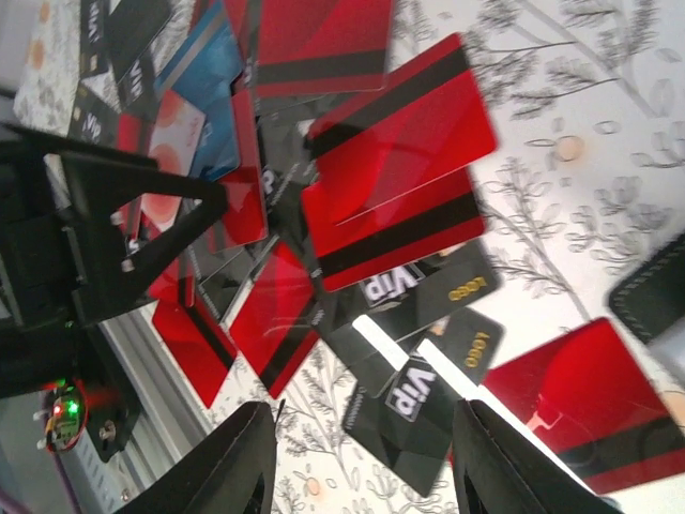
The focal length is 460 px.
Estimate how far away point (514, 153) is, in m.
0.17
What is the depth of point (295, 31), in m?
0.23
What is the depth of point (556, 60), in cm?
16.4
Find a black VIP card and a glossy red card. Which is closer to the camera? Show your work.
Black VIP card: at (95, 38), depth ≈ 37.0 cm
Glossy red card: at (574, 388), depth ≈ 16.3 cm
Compare the depths: 16.3 < 37.0
Closer to the camera: glossy red card
